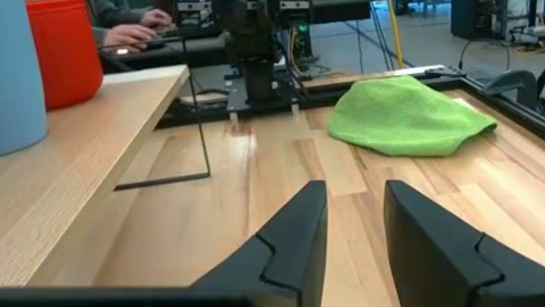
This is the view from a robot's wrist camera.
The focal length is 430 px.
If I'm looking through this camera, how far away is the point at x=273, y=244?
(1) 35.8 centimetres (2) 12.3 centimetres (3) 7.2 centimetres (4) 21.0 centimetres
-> 3
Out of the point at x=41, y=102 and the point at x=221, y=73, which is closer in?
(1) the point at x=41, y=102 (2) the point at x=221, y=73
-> 1
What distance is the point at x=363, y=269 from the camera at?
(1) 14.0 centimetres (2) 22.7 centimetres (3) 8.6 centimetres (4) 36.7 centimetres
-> 4
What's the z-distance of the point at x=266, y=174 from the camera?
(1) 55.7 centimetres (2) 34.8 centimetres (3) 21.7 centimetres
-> 1
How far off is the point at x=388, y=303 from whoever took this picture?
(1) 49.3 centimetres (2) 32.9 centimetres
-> 2
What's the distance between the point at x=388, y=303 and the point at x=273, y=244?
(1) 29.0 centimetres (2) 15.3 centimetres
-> 1
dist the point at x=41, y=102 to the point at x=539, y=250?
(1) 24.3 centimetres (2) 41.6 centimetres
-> 2
